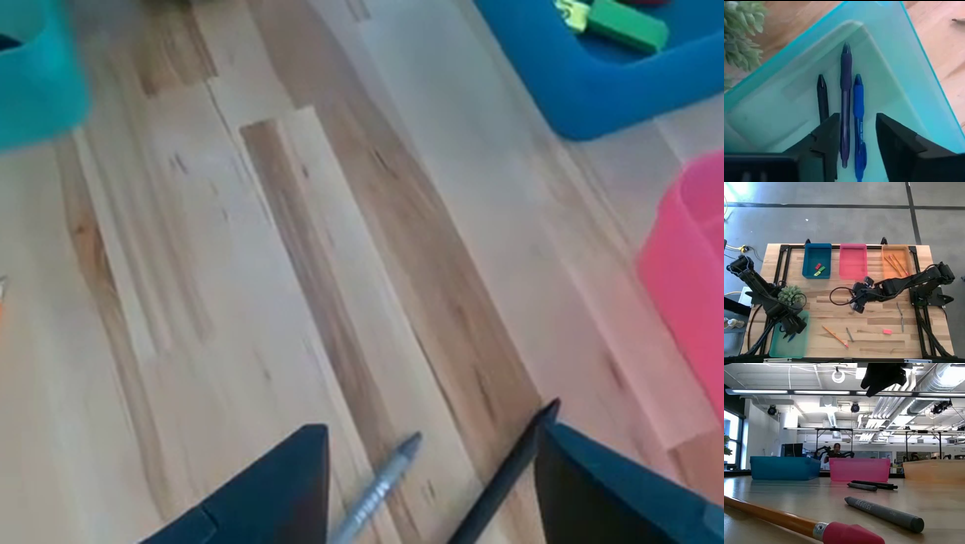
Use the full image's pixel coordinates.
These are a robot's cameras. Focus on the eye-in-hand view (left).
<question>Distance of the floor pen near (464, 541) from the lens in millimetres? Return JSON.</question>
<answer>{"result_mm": 283}</answer>
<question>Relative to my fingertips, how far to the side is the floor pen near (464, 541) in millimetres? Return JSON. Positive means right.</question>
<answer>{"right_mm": 26}</answer>
